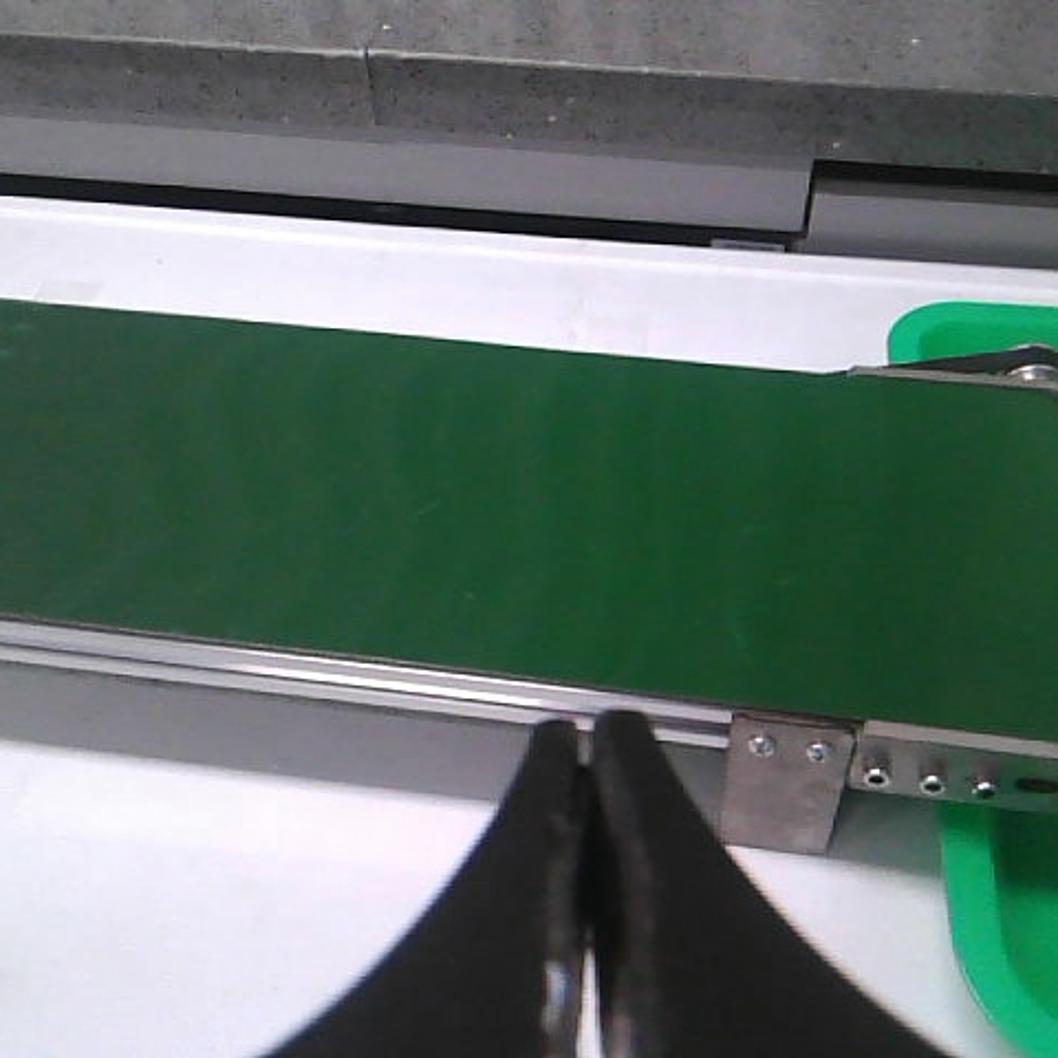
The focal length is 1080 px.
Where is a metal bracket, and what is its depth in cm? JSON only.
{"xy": [787, 765], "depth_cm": 30.1}
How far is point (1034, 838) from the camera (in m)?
0.338
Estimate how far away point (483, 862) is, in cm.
8.3
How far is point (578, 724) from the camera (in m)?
0.284
